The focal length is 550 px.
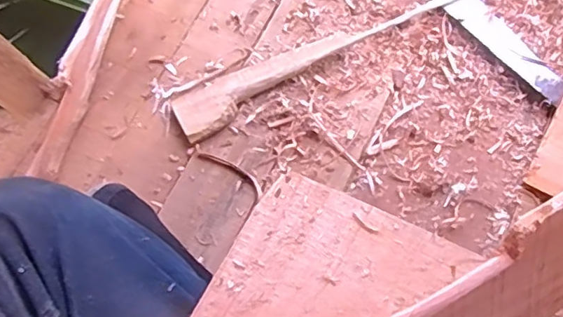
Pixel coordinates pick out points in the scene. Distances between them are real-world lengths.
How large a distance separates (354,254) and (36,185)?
244 mm

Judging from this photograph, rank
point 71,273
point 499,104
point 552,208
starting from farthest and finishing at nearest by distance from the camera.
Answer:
point 499,104, point 71,273, point 552,208

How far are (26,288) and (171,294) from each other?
0.097 meters

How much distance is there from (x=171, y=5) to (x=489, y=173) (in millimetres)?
437

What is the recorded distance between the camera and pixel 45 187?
17.28 inches

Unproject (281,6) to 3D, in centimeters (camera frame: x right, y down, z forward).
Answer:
(0.2, -19.2, 68.8)

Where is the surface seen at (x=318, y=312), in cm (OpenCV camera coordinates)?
(2.9, 11.4, 42.1)

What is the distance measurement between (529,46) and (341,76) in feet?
0.778

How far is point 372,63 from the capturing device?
654 millimetres

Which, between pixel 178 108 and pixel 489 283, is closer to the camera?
pixel 489 283

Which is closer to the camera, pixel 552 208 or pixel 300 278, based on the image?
pixel 552 208

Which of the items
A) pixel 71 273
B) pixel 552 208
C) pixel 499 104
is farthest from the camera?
pixel 499 104

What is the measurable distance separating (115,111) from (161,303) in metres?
0.311

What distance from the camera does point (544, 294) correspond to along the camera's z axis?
390mm

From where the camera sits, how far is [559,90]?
0.605 metres

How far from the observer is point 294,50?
2.151 ft

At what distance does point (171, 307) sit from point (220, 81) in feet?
0.988

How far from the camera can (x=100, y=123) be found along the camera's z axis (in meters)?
0.673

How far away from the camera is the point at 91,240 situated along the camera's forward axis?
0.423 meters

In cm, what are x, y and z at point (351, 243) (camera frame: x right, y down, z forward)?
(5.7, 6.7, 44.6)

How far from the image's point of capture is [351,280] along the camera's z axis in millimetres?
432

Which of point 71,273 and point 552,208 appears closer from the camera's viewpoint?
point 552,208

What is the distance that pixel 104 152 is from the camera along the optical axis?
0.670 m
